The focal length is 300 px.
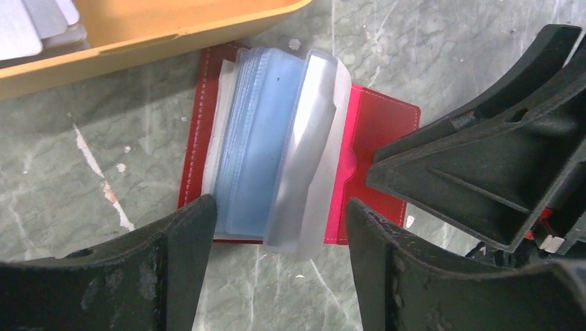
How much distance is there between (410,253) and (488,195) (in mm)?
93

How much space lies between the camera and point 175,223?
0.104m

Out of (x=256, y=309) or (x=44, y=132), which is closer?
(x=44, y=132)

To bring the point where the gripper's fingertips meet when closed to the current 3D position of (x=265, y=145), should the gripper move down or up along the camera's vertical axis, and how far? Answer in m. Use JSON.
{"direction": "up", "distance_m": 0.028}

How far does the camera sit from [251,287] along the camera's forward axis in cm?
17.4

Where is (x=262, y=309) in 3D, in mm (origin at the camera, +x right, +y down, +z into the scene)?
(-18, 86, 179)

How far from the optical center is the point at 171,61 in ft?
0.460

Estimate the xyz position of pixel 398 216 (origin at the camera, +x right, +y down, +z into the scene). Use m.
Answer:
(0.080, 0.037, 0.225)

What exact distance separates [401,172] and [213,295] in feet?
0.407

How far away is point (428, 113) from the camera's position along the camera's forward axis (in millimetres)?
234

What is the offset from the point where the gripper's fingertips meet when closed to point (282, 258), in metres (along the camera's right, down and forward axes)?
(0.000, 0.039, 0.033)

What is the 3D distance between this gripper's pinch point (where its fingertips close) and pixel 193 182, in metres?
0.045

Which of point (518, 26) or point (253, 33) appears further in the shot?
point (518, 26)

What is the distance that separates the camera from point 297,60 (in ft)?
0.477

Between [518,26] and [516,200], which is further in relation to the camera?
[518,26]

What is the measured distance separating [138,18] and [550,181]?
193 mm

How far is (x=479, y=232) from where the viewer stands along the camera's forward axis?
0.153m

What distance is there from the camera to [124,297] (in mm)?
68

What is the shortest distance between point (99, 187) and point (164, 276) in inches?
2.68

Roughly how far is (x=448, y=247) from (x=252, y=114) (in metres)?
0.225

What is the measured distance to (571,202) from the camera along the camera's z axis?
135 millimetres

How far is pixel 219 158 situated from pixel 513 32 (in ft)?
1.002

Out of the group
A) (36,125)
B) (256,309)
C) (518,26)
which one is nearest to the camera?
(36,125)

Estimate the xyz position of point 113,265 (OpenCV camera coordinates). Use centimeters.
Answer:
(-4.0, 2.2, 6.5)

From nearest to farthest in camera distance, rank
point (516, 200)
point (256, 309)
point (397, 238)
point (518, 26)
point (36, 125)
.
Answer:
point (397, 238)
point (36, 125)
point (516, 200)
point (256, 309)
point (518, 26)

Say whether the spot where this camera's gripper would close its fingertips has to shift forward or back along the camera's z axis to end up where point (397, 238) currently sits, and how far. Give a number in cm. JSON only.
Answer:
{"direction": "back", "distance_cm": 5.8}

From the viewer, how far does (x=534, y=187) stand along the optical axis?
138 mm
